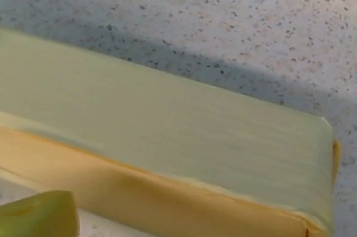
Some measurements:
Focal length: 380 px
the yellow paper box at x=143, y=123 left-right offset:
left: 22 mm
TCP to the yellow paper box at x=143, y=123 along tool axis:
24 mm
